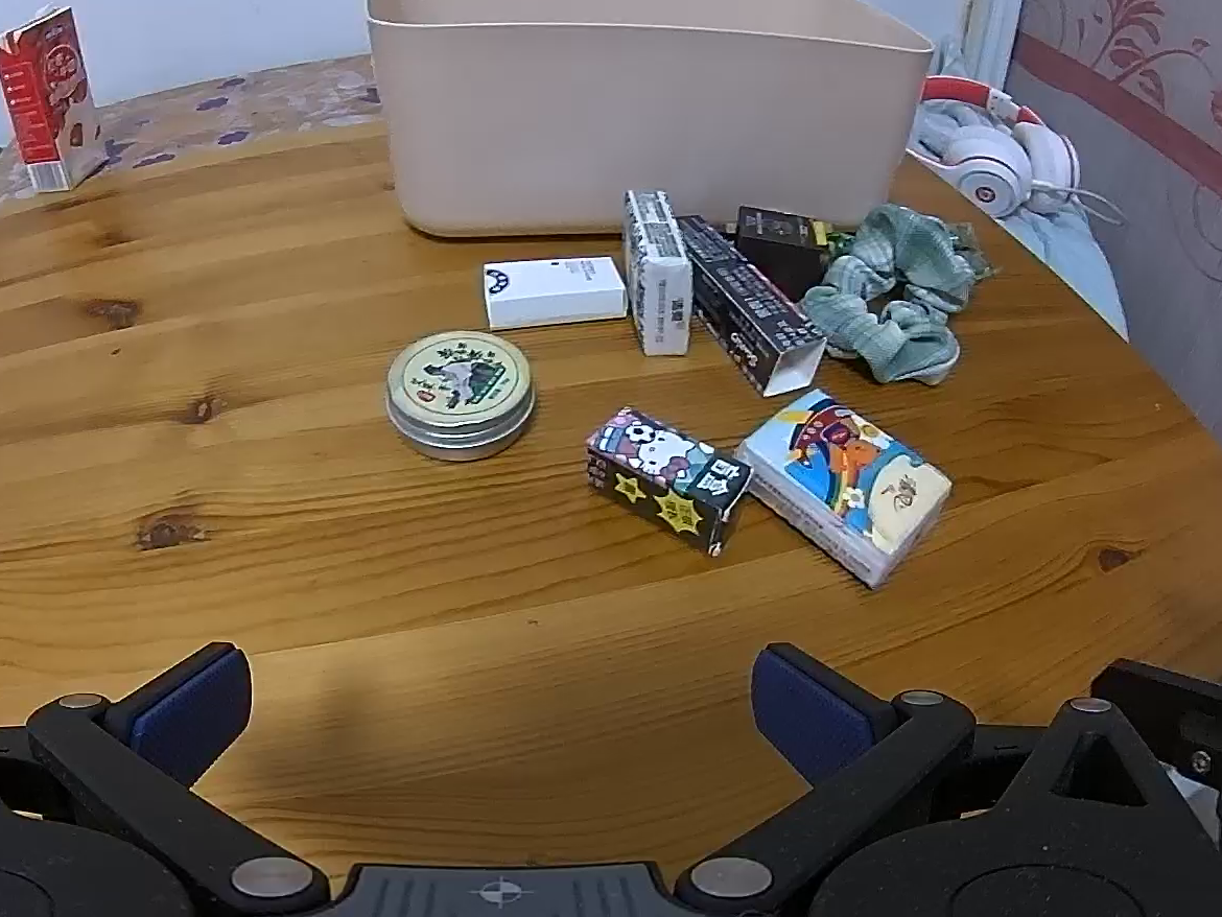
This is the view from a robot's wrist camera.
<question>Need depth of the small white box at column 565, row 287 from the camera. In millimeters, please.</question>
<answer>Approximately 330 millimeters.</answer>
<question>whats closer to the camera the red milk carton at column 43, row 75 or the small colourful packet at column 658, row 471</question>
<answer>The small colourful packet sits closer.</answer>
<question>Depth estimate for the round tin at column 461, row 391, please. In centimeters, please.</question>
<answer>It's about 28 centimeters away.</answer>
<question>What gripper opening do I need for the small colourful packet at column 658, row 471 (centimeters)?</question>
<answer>Close to 3 centimeters.</answer>
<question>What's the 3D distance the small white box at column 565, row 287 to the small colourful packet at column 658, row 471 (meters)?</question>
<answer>My estimate is 0.12 meters.</answer>
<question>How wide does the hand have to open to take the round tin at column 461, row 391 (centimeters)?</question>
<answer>Around 5 centimeters across.</answer>
